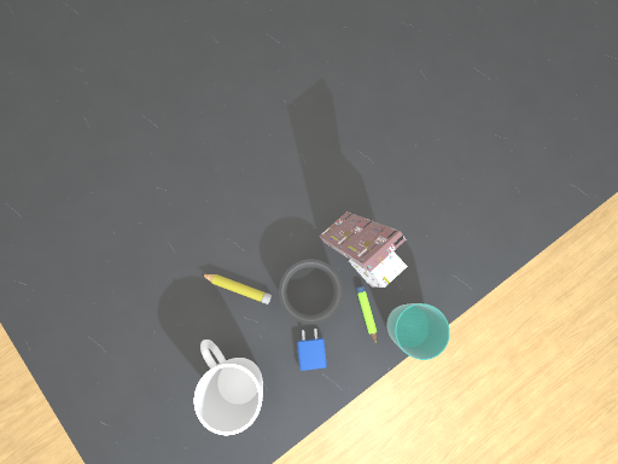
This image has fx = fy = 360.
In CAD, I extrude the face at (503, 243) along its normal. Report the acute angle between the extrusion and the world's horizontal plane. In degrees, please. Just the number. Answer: 90
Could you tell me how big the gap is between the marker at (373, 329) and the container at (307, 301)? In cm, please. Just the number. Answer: 3
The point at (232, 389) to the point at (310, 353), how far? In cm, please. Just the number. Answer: 13
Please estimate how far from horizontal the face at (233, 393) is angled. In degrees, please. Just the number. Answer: 0
